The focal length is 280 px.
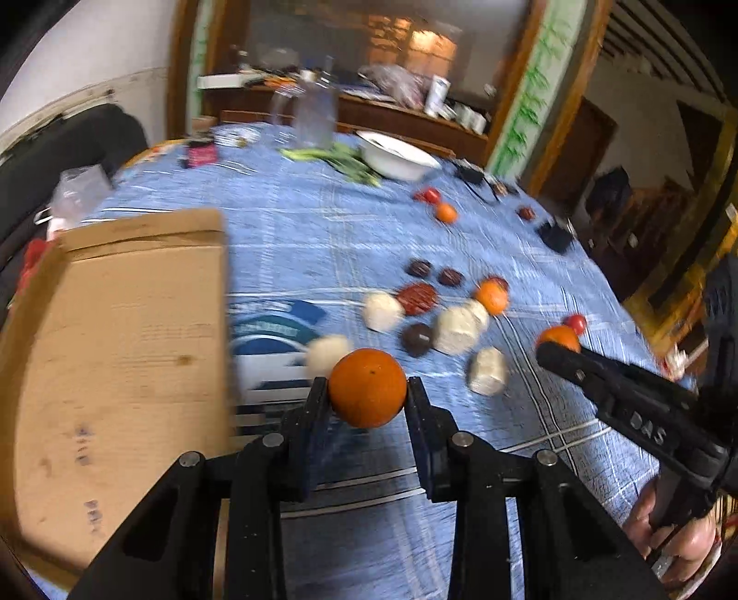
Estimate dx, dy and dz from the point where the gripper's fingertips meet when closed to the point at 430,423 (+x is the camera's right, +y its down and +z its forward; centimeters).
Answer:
(2.1, 0.2, -4.4)

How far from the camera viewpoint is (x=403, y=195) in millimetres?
409

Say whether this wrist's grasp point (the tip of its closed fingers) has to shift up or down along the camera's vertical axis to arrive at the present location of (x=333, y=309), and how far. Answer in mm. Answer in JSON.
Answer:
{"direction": "up", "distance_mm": 36}

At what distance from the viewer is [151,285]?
0.190 meters

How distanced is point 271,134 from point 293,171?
225 millimetres

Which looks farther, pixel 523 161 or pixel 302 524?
pixel 523 161

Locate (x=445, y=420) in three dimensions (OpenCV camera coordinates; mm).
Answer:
(26, 37, 88)

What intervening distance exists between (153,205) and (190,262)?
0.132m

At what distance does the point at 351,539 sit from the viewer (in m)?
0.117

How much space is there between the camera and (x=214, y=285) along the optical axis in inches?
8.36

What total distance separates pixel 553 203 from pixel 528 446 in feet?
16.089

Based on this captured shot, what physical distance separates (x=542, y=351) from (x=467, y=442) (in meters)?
0.110

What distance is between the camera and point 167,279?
19.9cm

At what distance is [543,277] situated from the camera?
1.105 feet

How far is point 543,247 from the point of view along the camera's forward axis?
0.440 metres

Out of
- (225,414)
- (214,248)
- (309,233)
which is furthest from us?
(309,233)

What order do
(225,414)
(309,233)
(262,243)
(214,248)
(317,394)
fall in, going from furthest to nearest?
(309,233) → (262,243) → (214,248) → (225,414) → (317,394)

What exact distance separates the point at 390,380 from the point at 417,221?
299 mm

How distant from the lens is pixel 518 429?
186mm

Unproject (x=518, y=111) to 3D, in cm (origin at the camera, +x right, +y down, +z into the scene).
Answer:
(62.0, -82.4, 83.1)

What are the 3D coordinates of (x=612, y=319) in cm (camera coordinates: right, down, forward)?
(40.8, 1.4, 34.3)

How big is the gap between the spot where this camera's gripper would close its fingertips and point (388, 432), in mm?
57

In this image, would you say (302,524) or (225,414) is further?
(225,414)

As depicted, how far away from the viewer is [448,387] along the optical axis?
0.200 metres

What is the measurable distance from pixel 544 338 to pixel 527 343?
0.101 meters

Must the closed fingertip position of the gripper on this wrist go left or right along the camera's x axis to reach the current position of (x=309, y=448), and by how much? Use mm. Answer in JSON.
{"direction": "left", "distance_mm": 17}

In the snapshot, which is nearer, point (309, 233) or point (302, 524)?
point (302, 524)
